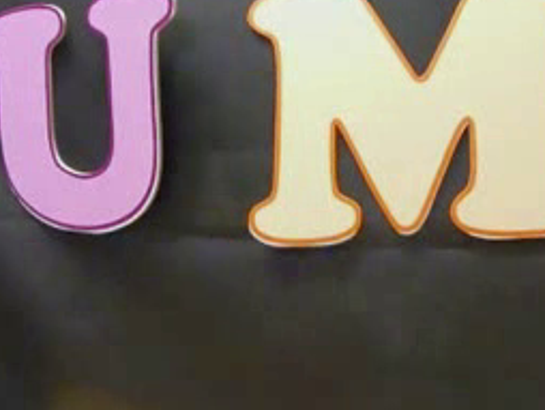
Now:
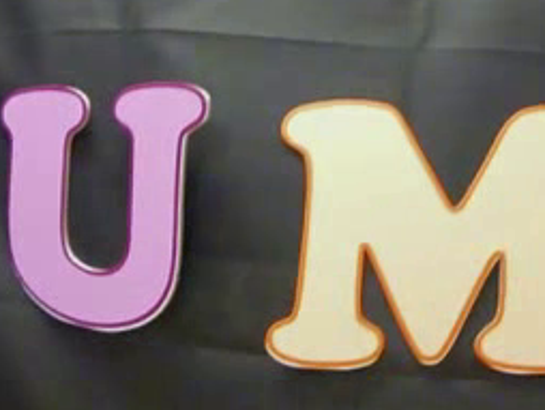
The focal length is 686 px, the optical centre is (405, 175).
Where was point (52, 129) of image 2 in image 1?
[32, 45]
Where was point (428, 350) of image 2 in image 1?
[405, 221]
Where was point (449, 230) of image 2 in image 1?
[417, 101]
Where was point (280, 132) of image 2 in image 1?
[247, 20]
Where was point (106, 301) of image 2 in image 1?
[95, 203]
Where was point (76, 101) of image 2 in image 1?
[52, 16]
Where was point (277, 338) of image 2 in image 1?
[259, 220]
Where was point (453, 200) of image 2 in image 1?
[419, 71]
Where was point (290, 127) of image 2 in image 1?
[257, 15]
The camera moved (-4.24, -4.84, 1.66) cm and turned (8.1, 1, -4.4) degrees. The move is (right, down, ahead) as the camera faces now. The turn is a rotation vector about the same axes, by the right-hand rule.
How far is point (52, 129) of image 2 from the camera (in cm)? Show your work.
In image 1: (32, 45)
Lens distortion: too large to triangulate
Estimated depth ≈ 76.8 cm
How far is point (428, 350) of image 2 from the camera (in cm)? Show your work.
In image 1: (405, 221)
Lens distortion: too large to triangulate
Estimated depth ≈ 67.4 cm
